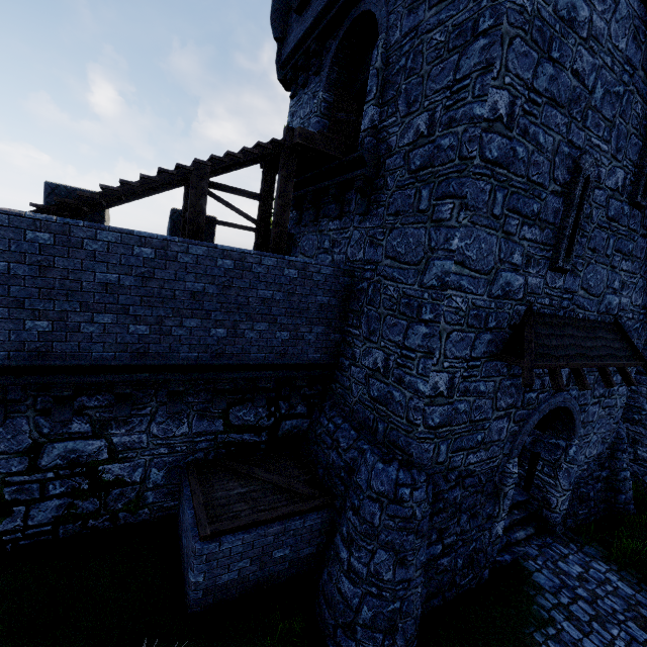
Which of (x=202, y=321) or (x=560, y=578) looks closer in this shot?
(x=202, y=321)

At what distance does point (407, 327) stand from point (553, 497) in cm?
803

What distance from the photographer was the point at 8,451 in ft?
20.2

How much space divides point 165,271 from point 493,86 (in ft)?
21.9

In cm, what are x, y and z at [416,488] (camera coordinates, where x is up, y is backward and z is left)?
(-314, -615, -176)

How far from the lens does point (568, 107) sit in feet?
20.6

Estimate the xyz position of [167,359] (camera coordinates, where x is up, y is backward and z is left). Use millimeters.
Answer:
(-741, -6684, 3227)

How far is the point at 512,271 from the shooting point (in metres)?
6.50

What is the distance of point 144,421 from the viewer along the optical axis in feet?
23.6

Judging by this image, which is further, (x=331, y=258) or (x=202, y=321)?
(x=331, y=258)

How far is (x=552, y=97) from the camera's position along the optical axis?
6.00 metres

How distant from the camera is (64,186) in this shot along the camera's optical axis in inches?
339

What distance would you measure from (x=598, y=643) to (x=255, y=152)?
12.7 metres

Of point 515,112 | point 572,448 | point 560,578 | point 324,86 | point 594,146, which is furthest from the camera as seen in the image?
point 324,86

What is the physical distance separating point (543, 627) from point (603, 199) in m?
9.40

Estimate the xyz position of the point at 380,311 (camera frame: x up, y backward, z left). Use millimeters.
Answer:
(264, -7344, -1297)

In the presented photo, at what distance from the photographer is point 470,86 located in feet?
18.3

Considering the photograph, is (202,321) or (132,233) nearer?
(132,233)

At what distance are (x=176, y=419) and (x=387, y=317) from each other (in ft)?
17.7

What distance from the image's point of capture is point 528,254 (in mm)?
6641

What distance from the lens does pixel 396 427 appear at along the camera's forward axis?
6688 millimetres

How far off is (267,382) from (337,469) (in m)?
2.61

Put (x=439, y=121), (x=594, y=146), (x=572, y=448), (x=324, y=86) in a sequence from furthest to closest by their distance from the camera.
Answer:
1. (x=324, y=86)
2. (x=572, y=448)
3. (x=594, y=146)
4. (x=439, y=121)
